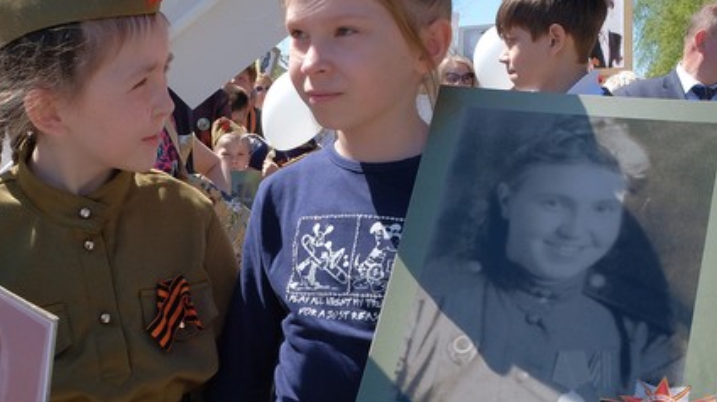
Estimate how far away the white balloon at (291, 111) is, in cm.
539.5
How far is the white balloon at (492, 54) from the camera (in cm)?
576.2
